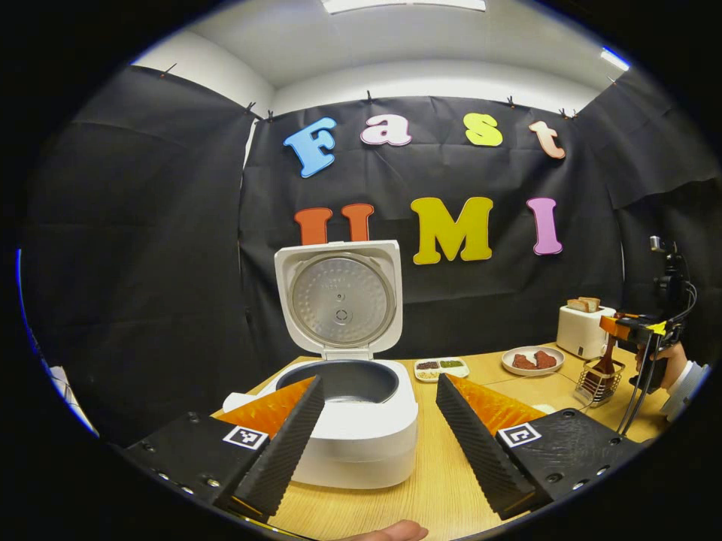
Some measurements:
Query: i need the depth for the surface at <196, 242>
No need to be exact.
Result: 31 in.
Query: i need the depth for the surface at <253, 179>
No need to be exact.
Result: 39 in.
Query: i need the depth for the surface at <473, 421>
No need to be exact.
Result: 3 in.
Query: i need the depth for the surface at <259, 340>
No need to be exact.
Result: 38 in.
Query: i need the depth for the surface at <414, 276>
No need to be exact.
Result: 37 in.
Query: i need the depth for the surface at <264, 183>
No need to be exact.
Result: 39 in.
